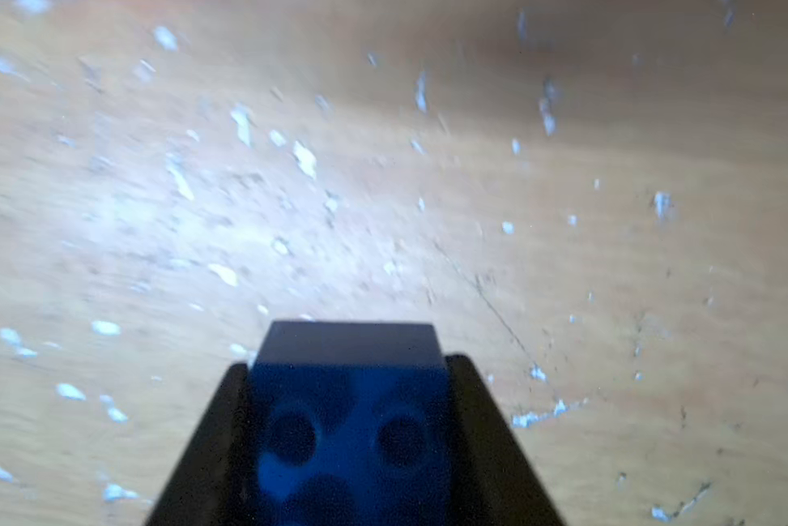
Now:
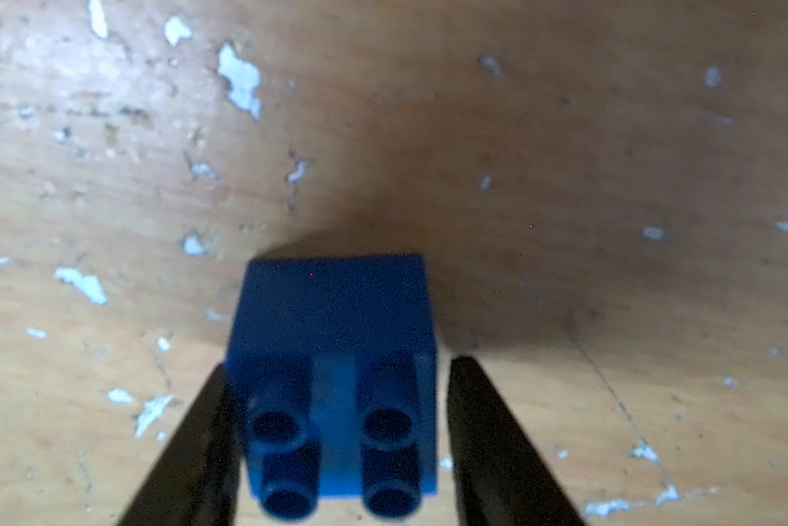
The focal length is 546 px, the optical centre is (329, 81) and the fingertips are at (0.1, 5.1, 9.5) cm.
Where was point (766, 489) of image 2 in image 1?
[617, 398]
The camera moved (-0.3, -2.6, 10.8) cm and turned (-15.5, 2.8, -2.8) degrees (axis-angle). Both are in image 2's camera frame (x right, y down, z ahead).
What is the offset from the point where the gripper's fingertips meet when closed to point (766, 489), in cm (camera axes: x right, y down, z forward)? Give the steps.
In image 1: (617, 398)
Lens distortion: small
With the camera's turn undone = (617, 398) rotated by (15.5, -2.8, 2.8) degrees = (545, 230)
Shift in y = 230 - 489 = -259 px
Pixels from centre = 230 - 81 = 149 px
Depth = (focal length * move down - pixels from centre * move ahead) / shift = (546 * (-2.6) - 149 * 10.8) / (-259) = (-1419.6 - 1609.2) / (-259) = -3028.8 / (-259) = 11.7 cm
Right of the camera ~ 9.4 cm
Down from the camera ~ 8.2 cm
Offset = (right, down, depth) - fingertips = (9.4, 8.2, 11.7) - (0.1, 5.1, 9.5) = (9.3, 3.1, 2.2) cm
Between the fingers? no
